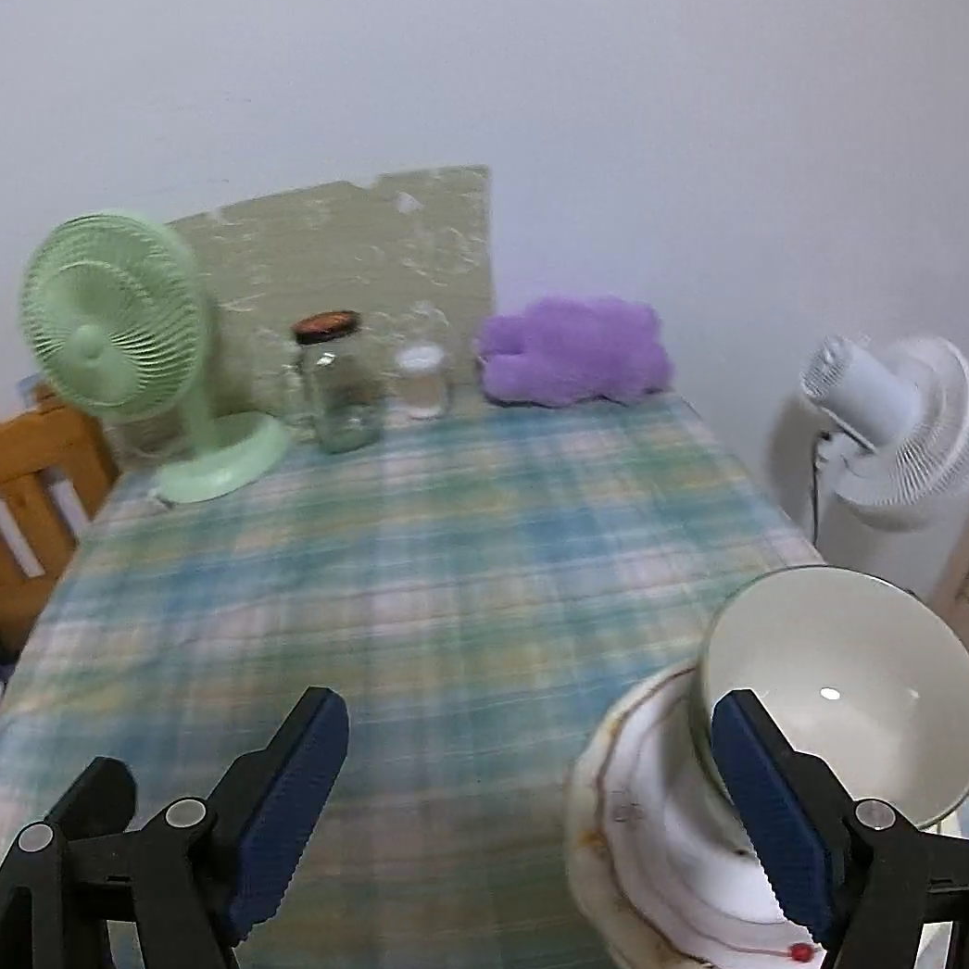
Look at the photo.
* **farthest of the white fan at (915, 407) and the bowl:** The white fan.
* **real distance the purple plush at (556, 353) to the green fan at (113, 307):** 46 cm.
